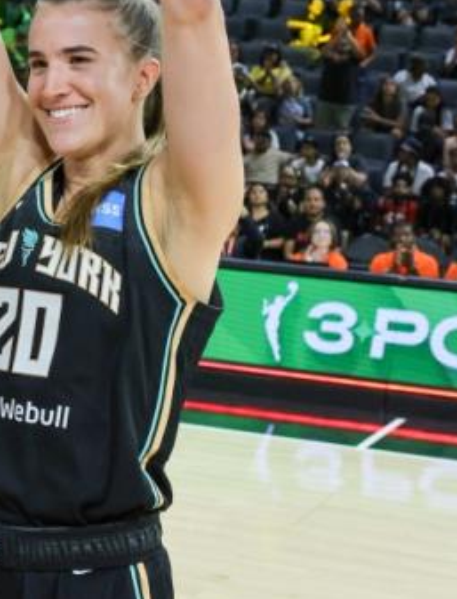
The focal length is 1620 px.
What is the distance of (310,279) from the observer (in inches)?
413

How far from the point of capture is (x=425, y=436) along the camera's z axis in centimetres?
1004

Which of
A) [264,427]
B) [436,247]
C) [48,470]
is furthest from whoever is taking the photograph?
[436,247]

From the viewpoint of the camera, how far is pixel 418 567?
6938 millimetres

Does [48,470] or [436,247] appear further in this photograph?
[436,247]

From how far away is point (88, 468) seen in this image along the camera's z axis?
87.2 inches

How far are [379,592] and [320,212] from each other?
5679mm

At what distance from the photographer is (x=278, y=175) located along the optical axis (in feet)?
44.4

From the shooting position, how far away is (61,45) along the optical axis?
2311mm

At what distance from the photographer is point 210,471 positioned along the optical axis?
8541mm

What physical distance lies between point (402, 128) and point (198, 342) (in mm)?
12467

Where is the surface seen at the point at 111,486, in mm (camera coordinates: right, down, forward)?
(-161, 256, 2230)

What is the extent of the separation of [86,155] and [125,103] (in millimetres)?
95

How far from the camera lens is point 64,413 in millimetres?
2211

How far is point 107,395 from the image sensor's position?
7.29ft

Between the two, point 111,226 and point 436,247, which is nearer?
point 111,226

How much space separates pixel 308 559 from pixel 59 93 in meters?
4.85

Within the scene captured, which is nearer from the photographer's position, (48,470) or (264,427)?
(48,470)

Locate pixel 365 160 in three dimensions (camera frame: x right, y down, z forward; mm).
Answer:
(1217, -1237, 14479)

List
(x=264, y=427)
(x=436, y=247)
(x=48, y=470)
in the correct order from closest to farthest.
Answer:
1. (x=48, y=470)
2. (x=264, y=427)
3. (x=436, y=247)

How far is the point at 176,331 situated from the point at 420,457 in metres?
7.29

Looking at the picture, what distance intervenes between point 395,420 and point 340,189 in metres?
3.15

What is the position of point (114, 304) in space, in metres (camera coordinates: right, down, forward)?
(-0.16, 0.01, 2.23)
